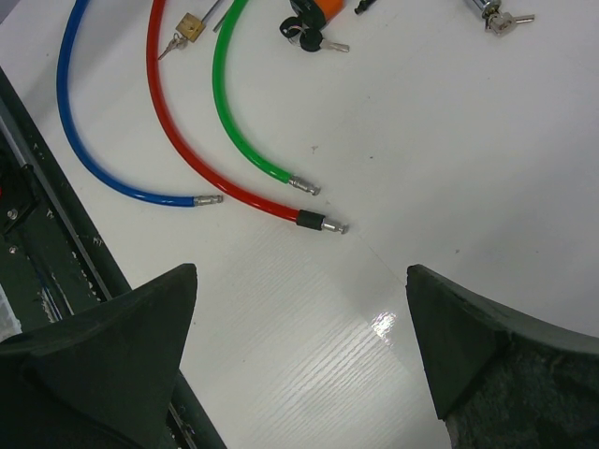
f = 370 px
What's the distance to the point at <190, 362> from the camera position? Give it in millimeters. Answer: 389 mm.
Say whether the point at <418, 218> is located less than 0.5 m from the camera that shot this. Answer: Yes.
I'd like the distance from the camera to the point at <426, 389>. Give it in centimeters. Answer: 31.4 cm.
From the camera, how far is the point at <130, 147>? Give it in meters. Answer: 0.463 m.
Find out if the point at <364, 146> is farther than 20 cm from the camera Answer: Yes.
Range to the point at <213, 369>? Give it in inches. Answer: 14.9 in.
